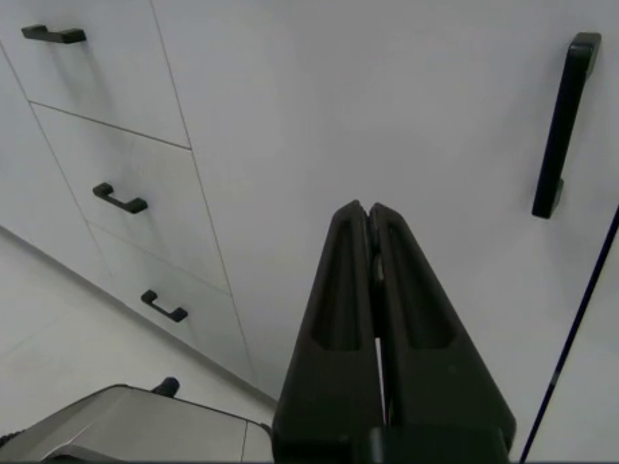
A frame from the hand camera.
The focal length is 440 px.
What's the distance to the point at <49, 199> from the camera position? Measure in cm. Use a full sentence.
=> Along the camera's viewing axis, the point at <49, 199> is 86.5 cm out.
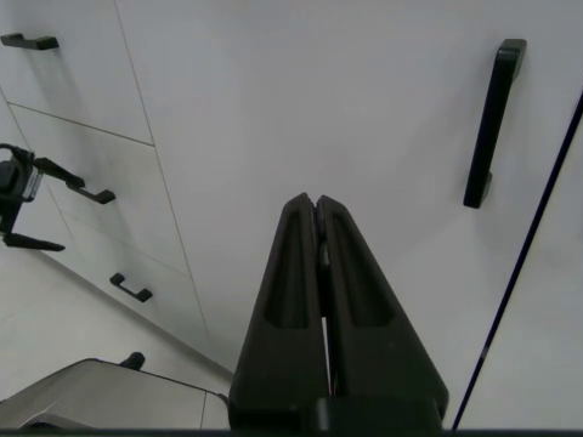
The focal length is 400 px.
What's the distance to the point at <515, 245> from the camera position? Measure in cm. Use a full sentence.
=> Along the camera's viewing axis, the point at <515, 245> is 28.3 cm out.
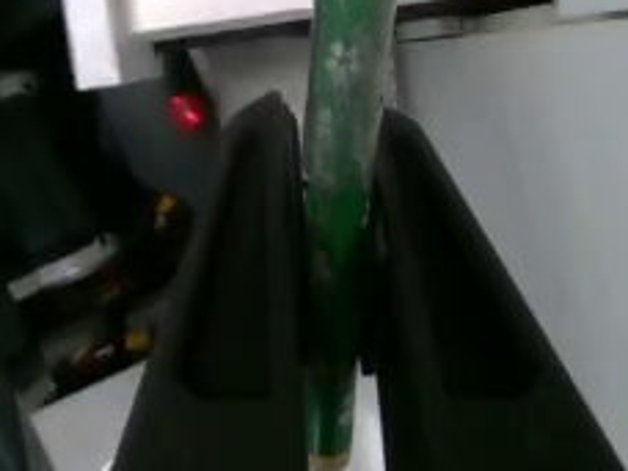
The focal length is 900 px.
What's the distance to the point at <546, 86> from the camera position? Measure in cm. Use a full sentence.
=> Along the camera's viewing axis, the point at <546, 86> is 37.0 cm out.
